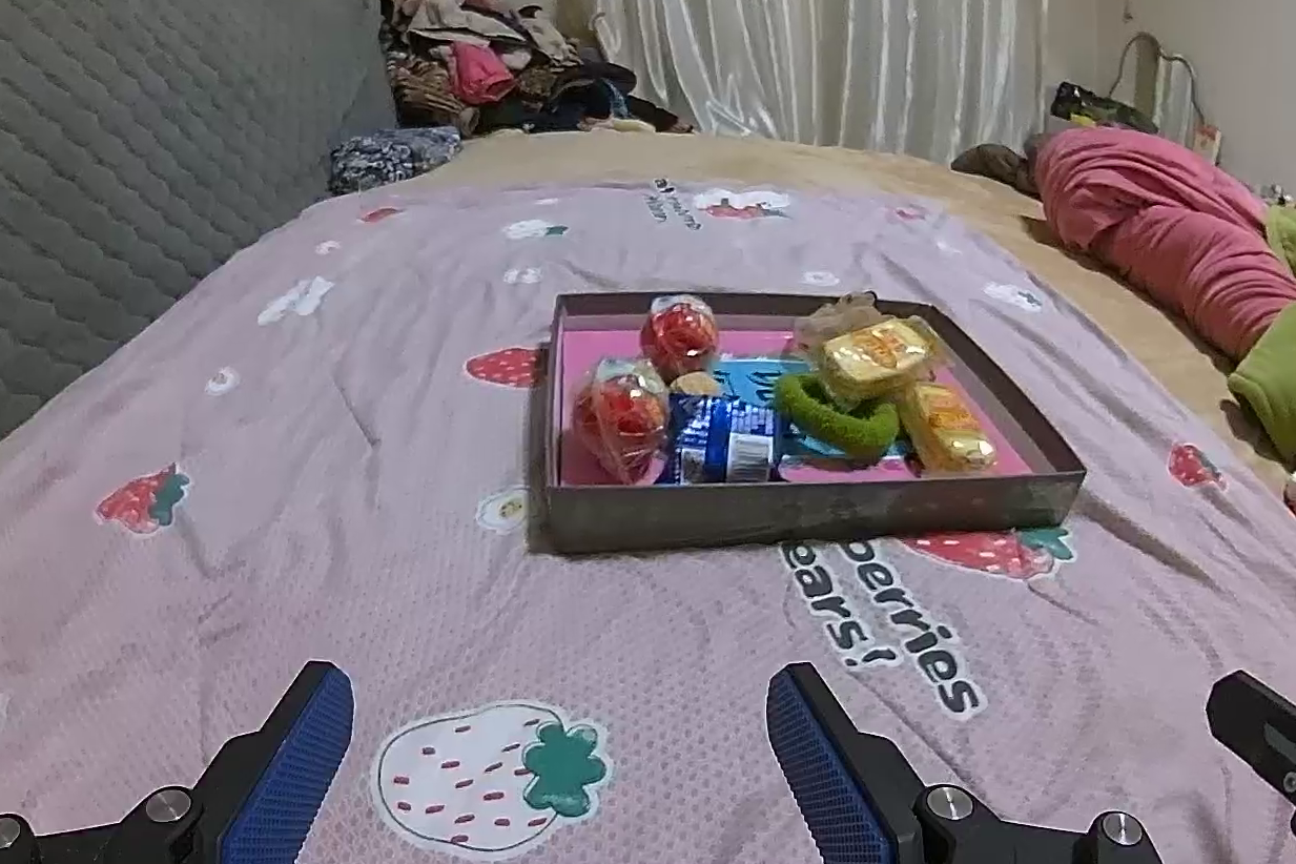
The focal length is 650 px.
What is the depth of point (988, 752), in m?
0.187
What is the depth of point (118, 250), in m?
0.567
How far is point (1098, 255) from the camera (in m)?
0.704
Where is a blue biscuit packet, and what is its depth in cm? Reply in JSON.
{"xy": [719, 438], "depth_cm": 31.8}
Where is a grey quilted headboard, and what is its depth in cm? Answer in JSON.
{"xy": [193, 83], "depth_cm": 67.6}
